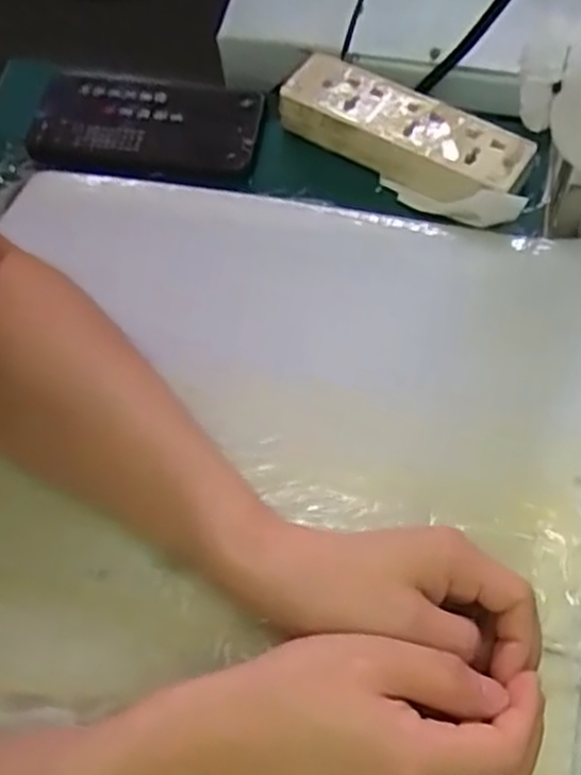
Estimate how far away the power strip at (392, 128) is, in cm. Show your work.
Opposite edges: (283, 84), (517, 183)
Physical size ≈ 17.1 cm
Apparent size = √((517 − 283)² + (183 − 84)²) = 254 px
Focal length ≈ 780 px
Depth = focal length × physical size ÷ apparent size = 780 × 17.1 ÷ 254 = 52.5 cm
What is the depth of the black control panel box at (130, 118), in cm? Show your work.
Opposite edges: (34, 116), (258, 137)
Physical size ≈ 15.9 cm
Apparent size = √((258 − 34)² + (137 − 116)²) = 225 px
Depth = focal length × physical size ÷ apparent size = 780 × 15.9 ÷ 225 = 55.1 cm
